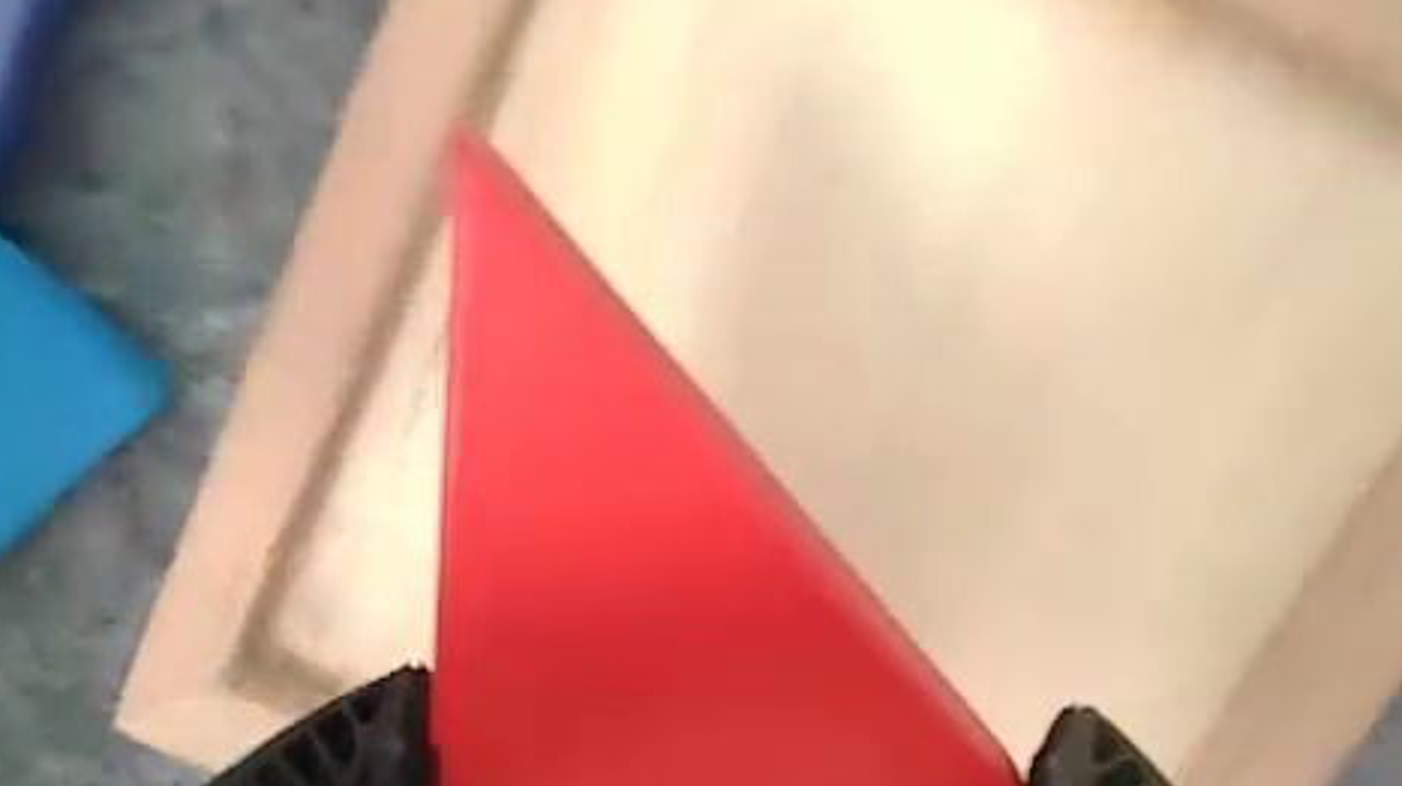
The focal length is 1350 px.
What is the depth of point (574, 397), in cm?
10.1
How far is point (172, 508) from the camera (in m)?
0.156
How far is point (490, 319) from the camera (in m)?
0.098
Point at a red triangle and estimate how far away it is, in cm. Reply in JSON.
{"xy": [704, 757], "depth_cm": 11.5}
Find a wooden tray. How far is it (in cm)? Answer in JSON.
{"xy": [1046, 181], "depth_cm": 14.0}
